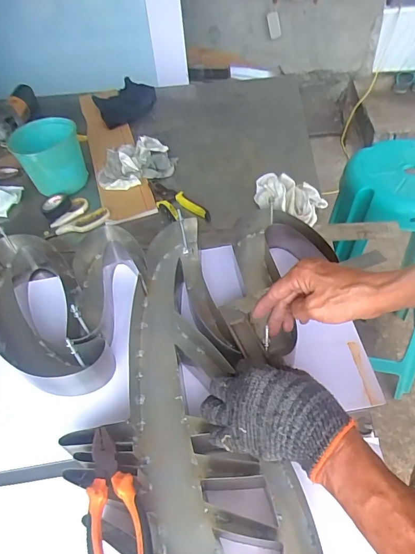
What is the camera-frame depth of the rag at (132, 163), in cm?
82.3
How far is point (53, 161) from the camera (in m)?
0.748
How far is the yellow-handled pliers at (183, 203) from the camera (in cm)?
74.5
